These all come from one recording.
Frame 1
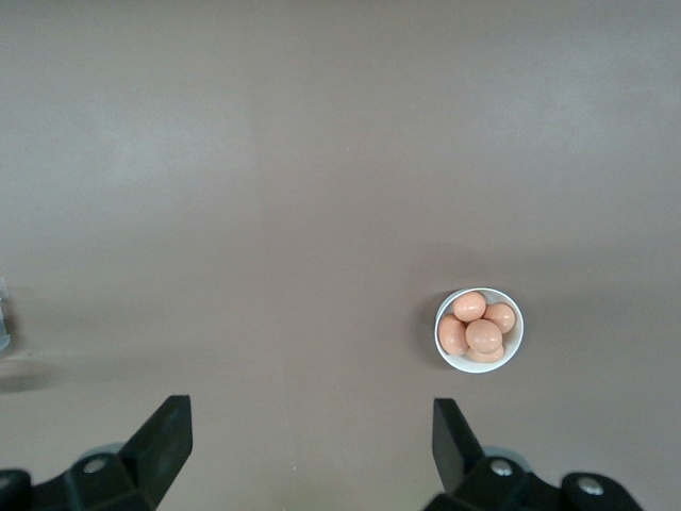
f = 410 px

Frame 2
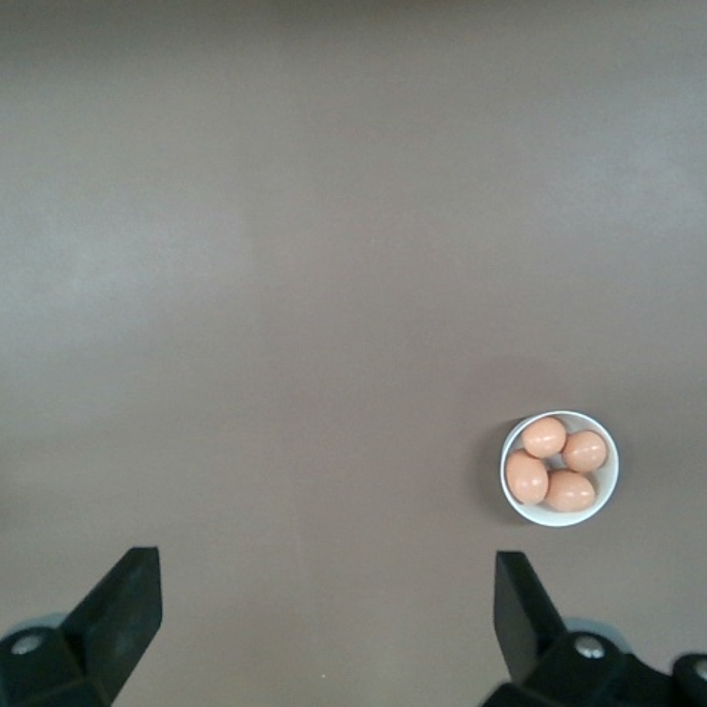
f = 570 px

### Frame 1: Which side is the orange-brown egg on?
right

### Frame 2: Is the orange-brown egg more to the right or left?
right

